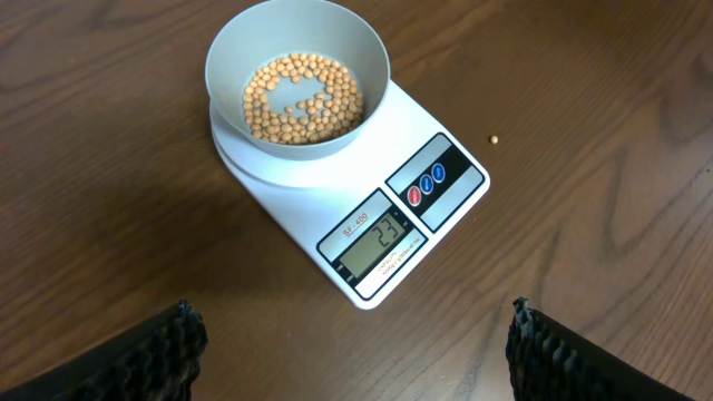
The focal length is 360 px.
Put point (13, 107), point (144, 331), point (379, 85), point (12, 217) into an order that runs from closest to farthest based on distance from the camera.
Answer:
1. point (144, 331)
2. point (379, 85)
3. point (12, 217)
4. point (13, 107)

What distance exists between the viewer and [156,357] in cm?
7.7

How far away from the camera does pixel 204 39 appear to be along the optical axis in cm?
33.8

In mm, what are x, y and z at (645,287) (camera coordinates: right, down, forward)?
(234, 71, 292)

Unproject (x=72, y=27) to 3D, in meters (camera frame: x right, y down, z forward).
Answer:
(-0.265, -0.161, 0.331)

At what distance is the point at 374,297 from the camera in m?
0.258

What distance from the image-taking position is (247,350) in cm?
25.4

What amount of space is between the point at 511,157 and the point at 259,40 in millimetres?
232

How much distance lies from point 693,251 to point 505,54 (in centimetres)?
24.2

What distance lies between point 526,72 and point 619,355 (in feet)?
0.854

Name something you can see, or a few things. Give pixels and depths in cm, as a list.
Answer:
- scale (323, 195): 27.2 cm
- wooden table (603, 223): 30.8 cm

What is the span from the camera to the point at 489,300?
279 mm

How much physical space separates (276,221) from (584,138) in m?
0.289

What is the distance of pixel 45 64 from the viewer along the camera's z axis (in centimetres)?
31.7

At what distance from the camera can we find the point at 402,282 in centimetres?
27.8

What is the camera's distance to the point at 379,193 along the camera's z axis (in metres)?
0.279

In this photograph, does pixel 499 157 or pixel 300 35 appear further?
pixel 499 157

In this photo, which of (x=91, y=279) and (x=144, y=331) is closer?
(x=144, y=331)
